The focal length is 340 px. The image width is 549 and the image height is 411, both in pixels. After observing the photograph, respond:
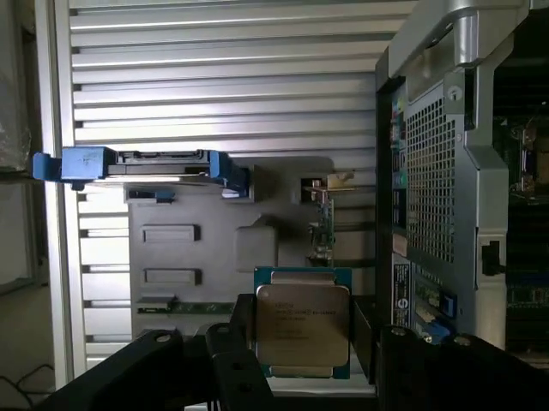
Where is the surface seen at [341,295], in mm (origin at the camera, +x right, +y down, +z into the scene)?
(28, 35, 137)

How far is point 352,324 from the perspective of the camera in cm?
13.7

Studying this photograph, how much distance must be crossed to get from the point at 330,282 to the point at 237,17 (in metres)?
0.323

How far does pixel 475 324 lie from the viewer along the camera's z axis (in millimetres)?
190

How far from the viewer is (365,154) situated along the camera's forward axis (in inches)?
13.96

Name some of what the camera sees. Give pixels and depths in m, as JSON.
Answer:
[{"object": "cpu", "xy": [302, 329], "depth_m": 0.137}]

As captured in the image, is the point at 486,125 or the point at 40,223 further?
the point at 40,223

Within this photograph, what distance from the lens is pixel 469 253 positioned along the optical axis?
0.638 feet

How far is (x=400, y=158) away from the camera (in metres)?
0.313

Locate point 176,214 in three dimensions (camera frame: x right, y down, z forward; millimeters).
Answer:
(-103, 5, 358)

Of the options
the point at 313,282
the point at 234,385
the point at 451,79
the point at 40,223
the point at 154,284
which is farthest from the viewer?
the point at 40,223

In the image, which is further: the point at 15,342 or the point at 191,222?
the point at 15,342

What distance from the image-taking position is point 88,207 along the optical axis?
37.0 cm

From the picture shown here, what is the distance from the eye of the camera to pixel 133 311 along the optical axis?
0.363 m

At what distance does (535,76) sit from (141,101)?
0.399m

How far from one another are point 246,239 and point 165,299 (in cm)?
18.3

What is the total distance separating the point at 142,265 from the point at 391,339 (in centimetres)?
31.7

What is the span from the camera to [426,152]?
25.7 centimetres
